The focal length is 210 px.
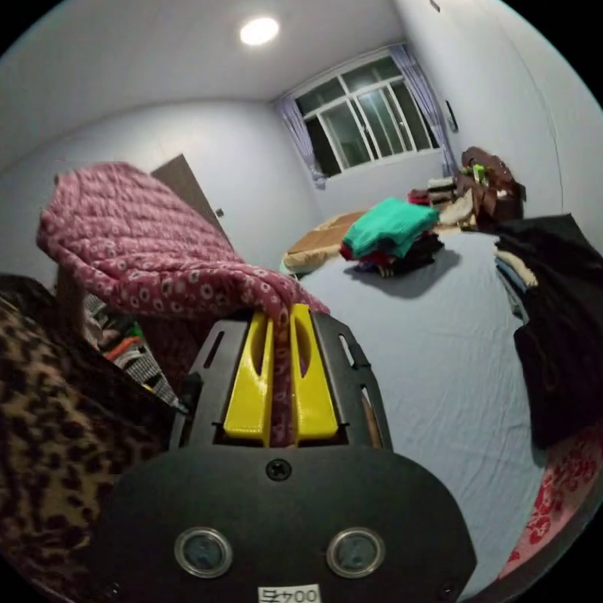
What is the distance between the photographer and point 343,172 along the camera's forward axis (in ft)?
10.762

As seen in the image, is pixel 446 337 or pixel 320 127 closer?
pixel 446 337

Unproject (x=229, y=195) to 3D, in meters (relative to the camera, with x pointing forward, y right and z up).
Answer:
(2.667, -1.008, 1.532)

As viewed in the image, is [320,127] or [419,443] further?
[320,127]

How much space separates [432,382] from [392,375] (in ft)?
0.344

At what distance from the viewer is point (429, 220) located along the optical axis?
2.428 feet

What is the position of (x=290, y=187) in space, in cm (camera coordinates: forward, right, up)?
(340.2, -15.7, 201.1)

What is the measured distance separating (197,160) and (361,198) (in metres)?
2.690

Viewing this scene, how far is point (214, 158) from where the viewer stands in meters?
2.446

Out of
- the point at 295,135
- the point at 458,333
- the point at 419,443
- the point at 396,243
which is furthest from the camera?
the point at 295,135

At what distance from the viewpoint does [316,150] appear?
10.970 feet

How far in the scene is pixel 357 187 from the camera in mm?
3295

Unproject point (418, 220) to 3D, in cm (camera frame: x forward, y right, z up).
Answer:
(71.6, 45.7, 31.3)

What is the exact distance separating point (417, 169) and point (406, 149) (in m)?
0.437

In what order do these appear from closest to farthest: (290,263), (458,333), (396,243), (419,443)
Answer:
(419,443)
(458,333)
(396,243)
(290,263)

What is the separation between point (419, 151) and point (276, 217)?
2.554 m

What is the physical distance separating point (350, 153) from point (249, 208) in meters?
2.062

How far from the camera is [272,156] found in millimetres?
3109

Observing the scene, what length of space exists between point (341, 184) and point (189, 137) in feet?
8.519

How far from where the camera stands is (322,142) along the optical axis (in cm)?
321.0

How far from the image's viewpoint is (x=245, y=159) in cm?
277.6

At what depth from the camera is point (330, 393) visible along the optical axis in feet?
0.229
